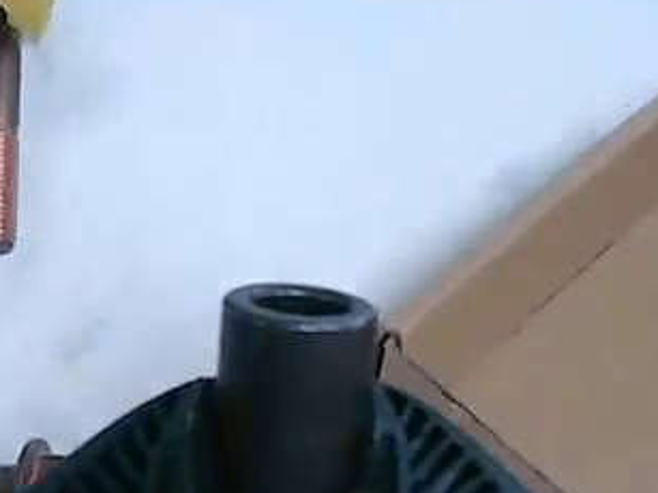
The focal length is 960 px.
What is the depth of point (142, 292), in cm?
24.7
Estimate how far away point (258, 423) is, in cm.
12.3
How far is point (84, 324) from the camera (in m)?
0.239
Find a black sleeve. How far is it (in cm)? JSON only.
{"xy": [292, 346], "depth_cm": 12.0}
